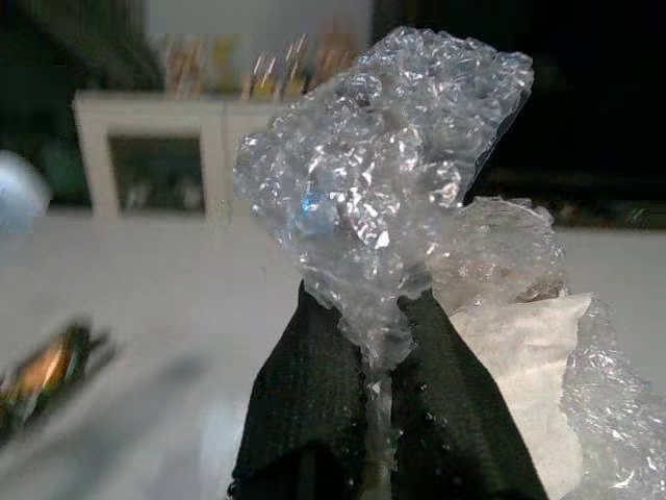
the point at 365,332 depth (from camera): 0.07m.
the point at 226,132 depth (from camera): 1.05m.
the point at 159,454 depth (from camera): 0.25m.
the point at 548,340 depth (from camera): 0.11m.
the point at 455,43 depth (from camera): 0.11m.
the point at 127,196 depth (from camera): 1.15m.
